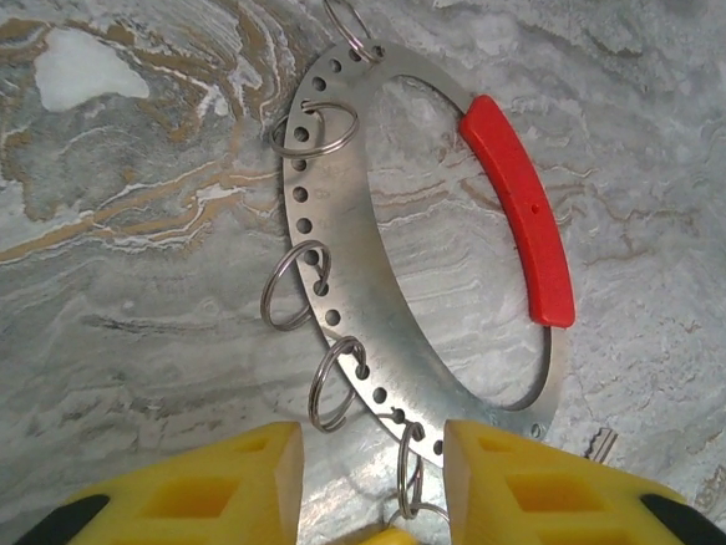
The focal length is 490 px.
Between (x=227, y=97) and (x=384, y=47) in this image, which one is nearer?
(x=227, y=97)

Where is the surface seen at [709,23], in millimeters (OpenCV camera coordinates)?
(185, -133, 255)

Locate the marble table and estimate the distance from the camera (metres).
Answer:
(110, 291), 0.102 metres

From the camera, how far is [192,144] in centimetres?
11.4

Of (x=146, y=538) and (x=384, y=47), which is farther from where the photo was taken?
(x=384, y=47)

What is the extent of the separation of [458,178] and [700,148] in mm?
159

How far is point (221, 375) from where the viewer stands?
0.111 meters

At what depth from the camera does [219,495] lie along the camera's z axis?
2.87 inches

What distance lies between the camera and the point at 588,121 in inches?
7.55

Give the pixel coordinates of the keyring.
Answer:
(269, 295)

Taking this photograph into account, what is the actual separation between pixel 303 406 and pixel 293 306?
0.024 meters

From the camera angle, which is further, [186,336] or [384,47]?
[384,47]

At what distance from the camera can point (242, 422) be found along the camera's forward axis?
0.369 ft

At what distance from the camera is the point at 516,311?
0.159 metres

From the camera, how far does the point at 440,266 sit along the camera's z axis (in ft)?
0.479

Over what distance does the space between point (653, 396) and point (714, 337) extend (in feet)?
0.182

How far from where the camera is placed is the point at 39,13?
4.01 inches

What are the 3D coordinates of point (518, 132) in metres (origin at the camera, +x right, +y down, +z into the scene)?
(0.055, -0.049, 0.171)

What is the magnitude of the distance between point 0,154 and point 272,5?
2.98 inches
